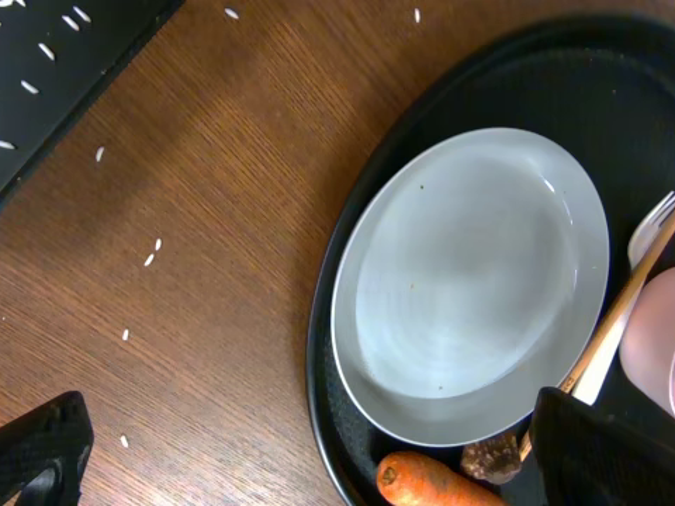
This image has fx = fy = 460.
Would a rightward sideways sweep of the gripper, in the camera's view, be the direction that could clip the orange carrot?
yes
Relative to the white plate at (471, 281), is steering to the left a move toward or away from it?
away from
When packing items in order from the camera's right side to its left side, would the gripper be packed before the orange carrot?
no
